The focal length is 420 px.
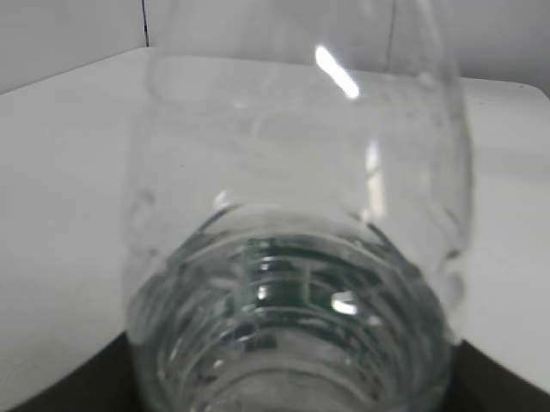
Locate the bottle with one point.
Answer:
(293, 257)

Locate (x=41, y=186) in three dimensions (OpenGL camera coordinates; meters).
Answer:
(-0.165, 0.004, -0.301)

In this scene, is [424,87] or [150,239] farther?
[424,87]

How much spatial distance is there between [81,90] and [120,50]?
0.170 metres

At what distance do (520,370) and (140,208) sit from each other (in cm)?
25.0

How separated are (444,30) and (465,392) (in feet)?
1.928

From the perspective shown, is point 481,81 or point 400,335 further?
point 481,81

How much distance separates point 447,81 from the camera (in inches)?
22.41

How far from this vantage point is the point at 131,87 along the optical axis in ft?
1.632

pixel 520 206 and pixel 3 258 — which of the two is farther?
pixel 520 206

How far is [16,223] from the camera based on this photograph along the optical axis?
262mm

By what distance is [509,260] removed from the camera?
24.8cm

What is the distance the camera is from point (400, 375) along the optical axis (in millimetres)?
99

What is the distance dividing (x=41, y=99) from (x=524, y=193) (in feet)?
1.514

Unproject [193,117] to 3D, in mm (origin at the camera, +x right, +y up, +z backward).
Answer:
(-89, 82, -463)

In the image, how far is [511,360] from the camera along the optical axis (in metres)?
0.188

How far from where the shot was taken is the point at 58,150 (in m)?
0.351

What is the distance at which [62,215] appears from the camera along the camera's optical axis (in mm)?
272
